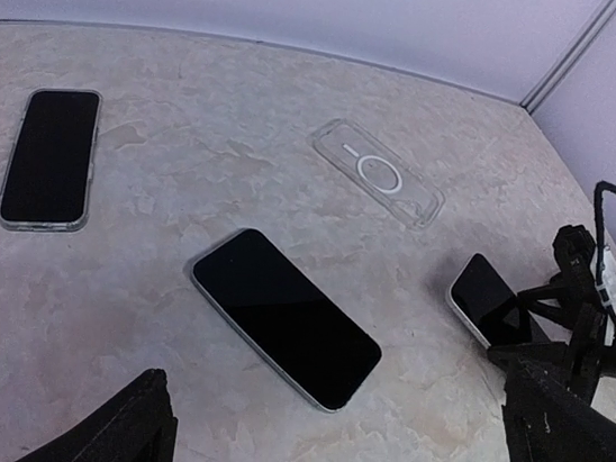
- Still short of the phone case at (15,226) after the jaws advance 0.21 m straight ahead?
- no
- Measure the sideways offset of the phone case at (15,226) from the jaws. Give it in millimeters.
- It's 231 mm to the left.
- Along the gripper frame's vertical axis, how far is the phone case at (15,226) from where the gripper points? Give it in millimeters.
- It's 31 mm down in the gripper's frame.
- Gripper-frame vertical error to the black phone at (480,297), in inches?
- Move the gripper 5.8 in down.
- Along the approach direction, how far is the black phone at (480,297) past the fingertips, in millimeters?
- About 202 mm, forward only.
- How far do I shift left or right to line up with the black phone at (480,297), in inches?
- It's 5.3 in to the right.
